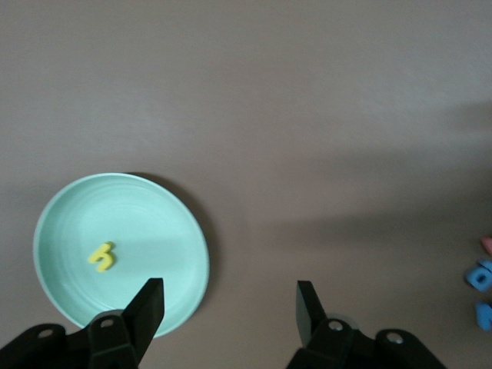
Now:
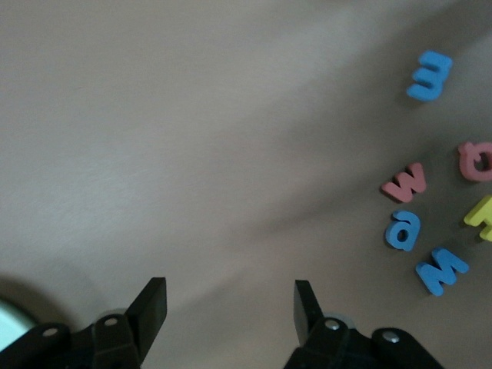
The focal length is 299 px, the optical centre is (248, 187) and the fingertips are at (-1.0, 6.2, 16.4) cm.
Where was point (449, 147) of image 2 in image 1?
out of view
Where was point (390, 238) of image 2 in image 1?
[471, 277]
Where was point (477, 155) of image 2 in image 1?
out of view
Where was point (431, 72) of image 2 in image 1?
out of view
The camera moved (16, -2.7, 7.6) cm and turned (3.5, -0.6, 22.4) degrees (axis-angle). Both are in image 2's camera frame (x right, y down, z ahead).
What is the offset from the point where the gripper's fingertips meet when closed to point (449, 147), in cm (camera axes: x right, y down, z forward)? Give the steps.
Same point in image 1: out of view, so can't triangulate
Estimated depth ≈ 25.5 cm
Right of the camera ≈ 17.4 cm
Down from the camera ≈ -3.5 cm
Offset = (right, down, depth) - fingertips = (17.4, -3.5, 25.5) - (-1.0, 6.2, 16.4) = (18.4, -9.7, 9.1) cm
Between the fingers? no
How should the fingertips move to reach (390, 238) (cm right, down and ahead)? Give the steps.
Same point in image 1: (471, 277)
Lens distortion: small
Without the rotation = (471, 277) rotated by (-3.5, 0.6, -22.4) degrees = (500, 203)
Disparity in x = 500 - 390 = 110 px
Pixels from centre = 500 - 248 = 252 px
Depth = (focal length * move right - pixels from centre * move ahead) / disparity = (299 * 16 - 252 * 7.6) / 110 = (4784 - 1915.2) / 110 = 2868.8 / 110 = 26.1 cm
Right of the camera ≈ 12.5 cm
Down from the camera ≈ 4.4 cm
Offset = (right, down, depth) - fingertips = (12.5, 4.4, 26.1) - (-1.0, 6.2, 16.4) = (13.5, -1.8, 9.7) cm
Between the fingers? no
